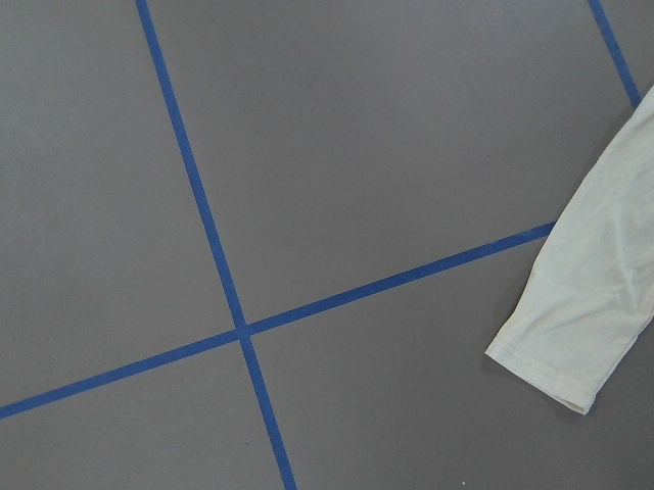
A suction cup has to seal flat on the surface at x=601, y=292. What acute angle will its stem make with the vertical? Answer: 1°
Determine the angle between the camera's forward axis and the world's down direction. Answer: 6°
